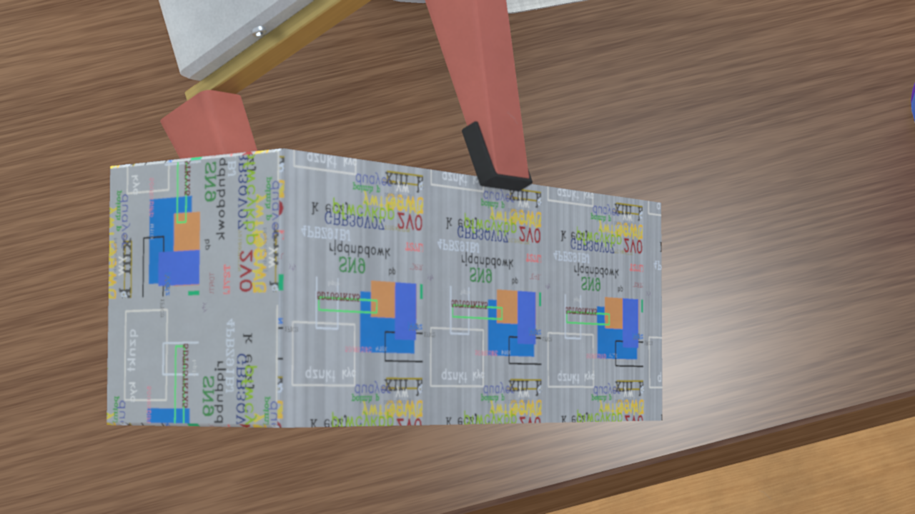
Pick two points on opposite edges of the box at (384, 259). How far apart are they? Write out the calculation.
True size ≈ 7.5 cm
Opposite edges: (384, 163), (384, 425)
Size in the image = 425 - 163 = 262 px
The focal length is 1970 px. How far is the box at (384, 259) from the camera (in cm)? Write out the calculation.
Depth = focal length * true size / size in the image = 1970 * 7.5 / 262 = 56.4 cm
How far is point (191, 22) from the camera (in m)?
0.675
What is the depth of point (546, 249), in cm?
62.9
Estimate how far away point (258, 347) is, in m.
0.535
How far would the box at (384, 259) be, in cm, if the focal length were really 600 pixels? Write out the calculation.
Depth = focal length * true size / size in the image = 600 * 7.5 / 262 = 17.2 cm
